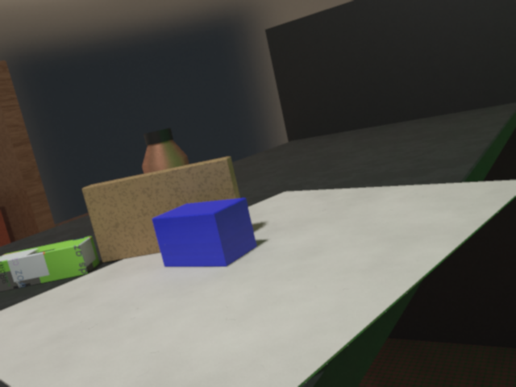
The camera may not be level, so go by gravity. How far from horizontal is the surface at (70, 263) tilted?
90 deg.
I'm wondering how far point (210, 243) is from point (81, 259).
14.1 centimetres.
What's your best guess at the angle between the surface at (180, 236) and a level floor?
90 deg.
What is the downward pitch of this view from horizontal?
10 deg.
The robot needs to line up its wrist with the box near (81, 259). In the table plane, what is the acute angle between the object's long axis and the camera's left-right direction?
2 deg.
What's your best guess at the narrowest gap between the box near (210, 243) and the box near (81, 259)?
8.5 centimetres.
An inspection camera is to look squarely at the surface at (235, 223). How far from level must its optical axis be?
0 deg.
